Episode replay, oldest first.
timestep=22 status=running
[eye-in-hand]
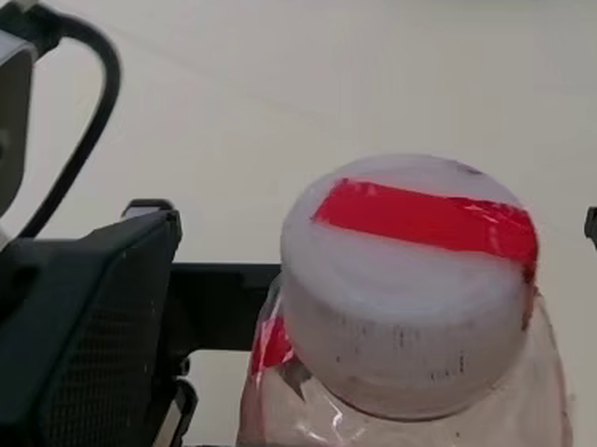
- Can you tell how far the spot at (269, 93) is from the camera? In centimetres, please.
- 44.2 cm
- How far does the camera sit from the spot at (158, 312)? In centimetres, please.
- 9.2 cm
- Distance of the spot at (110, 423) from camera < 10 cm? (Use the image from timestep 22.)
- yes
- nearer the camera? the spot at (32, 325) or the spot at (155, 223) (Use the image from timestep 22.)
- the spot at (32, 325)
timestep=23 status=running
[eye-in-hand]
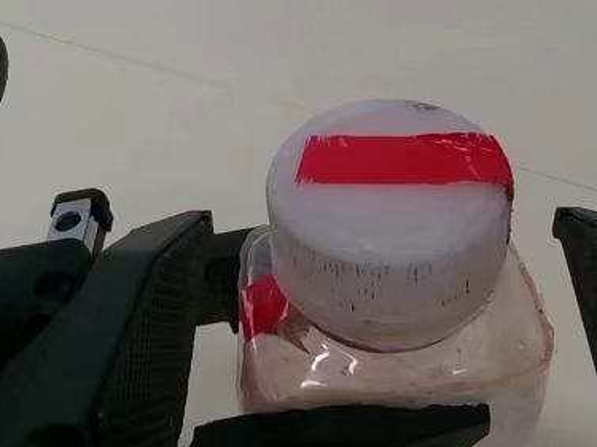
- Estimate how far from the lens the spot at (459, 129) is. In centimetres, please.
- 10.0 cm
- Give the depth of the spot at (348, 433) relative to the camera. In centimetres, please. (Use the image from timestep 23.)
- 10.6 cm
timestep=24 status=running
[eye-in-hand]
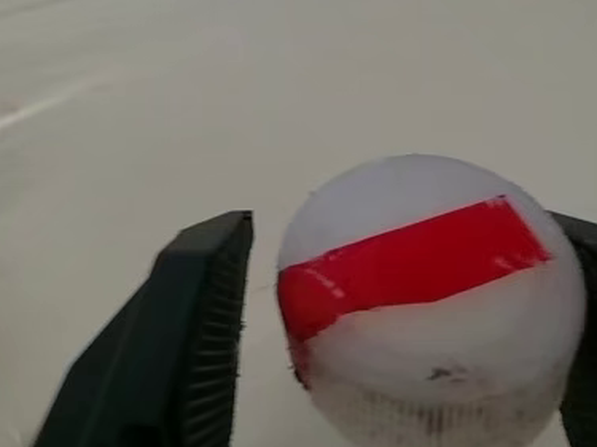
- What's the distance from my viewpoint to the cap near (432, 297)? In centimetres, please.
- 6.9 cm
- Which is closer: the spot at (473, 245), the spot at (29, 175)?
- the spot at (473, 245)
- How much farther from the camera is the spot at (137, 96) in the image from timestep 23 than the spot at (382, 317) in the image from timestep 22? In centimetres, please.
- 30.1 cm
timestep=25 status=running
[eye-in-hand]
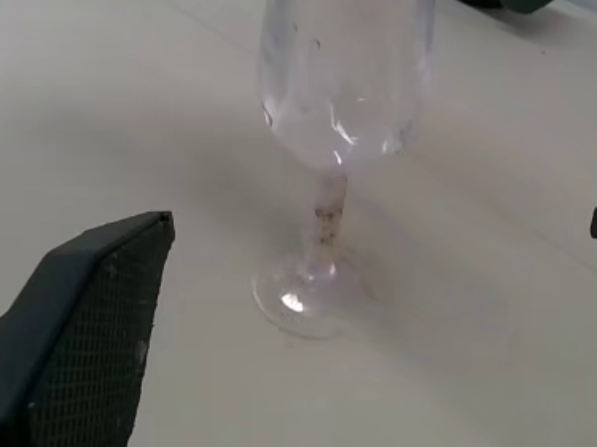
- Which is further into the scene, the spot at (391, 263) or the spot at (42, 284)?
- the spot at (391, 263)
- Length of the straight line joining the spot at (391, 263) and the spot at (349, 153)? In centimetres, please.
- 11.7 cm
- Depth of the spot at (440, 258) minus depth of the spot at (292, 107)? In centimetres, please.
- 11.4 cm
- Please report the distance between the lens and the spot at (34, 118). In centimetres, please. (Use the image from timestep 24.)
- 23.5 cm
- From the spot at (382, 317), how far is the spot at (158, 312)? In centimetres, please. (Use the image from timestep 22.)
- 3.2 cm
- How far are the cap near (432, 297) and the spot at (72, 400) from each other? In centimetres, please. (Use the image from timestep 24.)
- 3.8 cm
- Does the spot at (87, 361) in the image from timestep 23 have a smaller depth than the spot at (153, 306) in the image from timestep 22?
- yes
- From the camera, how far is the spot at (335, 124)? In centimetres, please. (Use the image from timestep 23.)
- 10.4 cm
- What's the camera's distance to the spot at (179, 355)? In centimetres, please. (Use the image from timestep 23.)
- 8.4 cm
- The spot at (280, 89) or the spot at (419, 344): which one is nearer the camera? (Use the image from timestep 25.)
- the spot at (280, 89)
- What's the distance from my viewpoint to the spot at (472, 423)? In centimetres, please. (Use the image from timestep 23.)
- 10.7 cm
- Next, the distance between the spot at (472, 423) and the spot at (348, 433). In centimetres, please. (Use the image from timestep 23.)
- 2.1 cm
